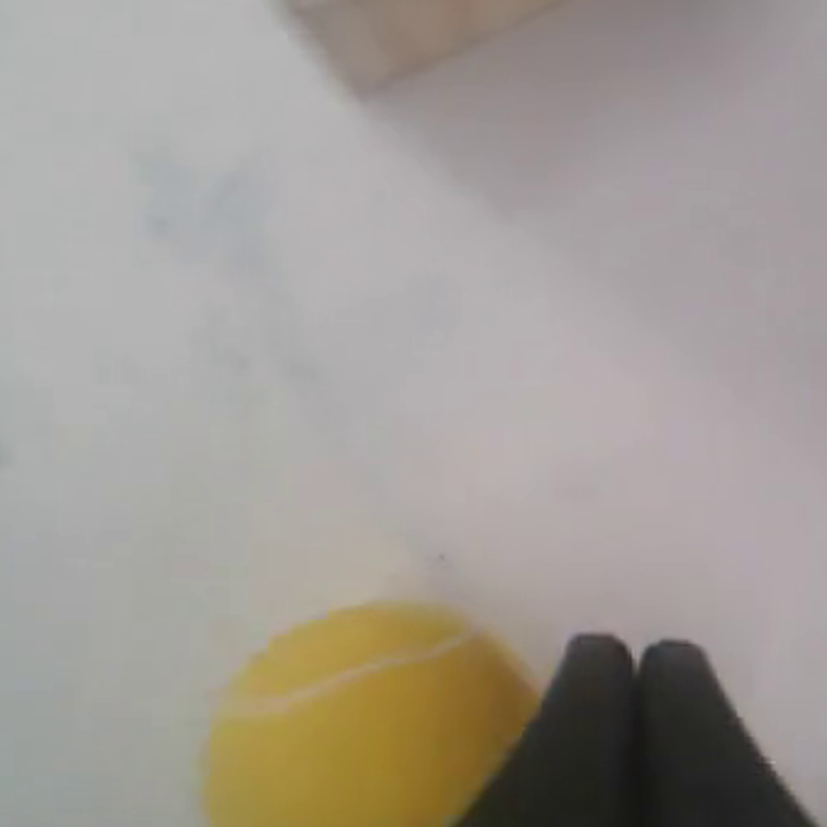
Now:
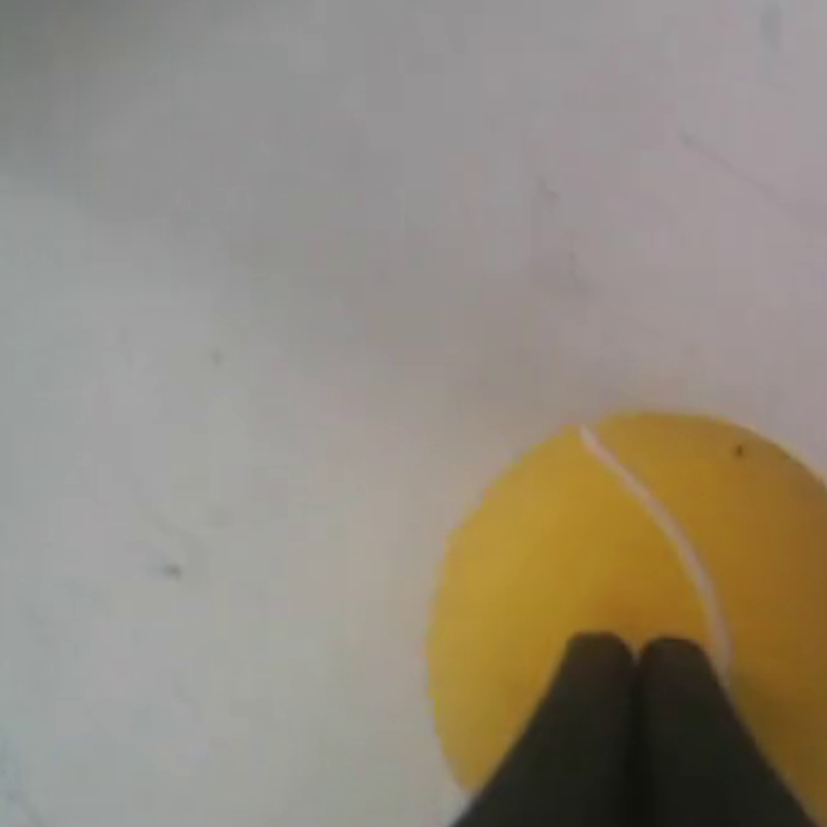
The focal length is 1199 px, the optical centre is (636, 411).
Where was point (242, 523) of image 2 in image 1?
[634, 498]
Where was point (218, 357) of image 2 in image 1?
[641, 380]
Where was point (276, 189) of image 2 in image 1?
[703, 268]
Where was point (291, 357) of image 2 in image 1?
[689, 389]
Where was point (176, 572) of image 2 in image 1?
[586, 521]
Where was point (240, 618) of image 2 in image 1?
[620, 562]
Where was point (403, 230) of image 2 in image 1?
[785, 311]
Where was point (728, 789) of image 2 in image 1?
on the gripper
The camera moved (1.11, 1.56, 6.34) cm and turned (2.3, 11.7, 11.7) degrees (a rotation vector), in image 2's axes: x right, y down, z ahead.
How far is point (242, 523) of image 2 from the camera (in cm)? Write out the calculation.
Match in image 1: (634, 498)
Lens distortion: small
With the camera's turn undone = (634, 498) rotated by (-2.3, -11.7, -11.7) degrees = (410, 573)
Disparity in x = 410 - 242 = 168 px
Pixels from centre = 410 - 636 = -226 px
Depth = (focal length * move right - pixels from centre * move ahead) / disparity = (1199 * 1.11 - (-226) * 6.34) / 168 = (1330.89 - (-1432.84)) / 168 = 2763.73 / 168 = 16.5 cm
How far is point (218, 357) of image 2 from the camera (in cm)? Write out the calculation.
Match in image 1: (641, 380)
Lens distortion: small
With the camera's turn undone = (641, 380) rotated by (-2.3, -11.7, -11.7) degrees = (393, 453)
Disparity in x = 393 - 218 = 175 px
Pixels from centre = 393 - 636 = -243 px
Depth = (focal length * move right - pixels from centre * move ahead) / disparity = (1199 * 1.11 - (-243) * 6.34) / 175 = (1330.89 - (-1540.62)) / 175 = 2871.51 / 175 = 16.4 cm
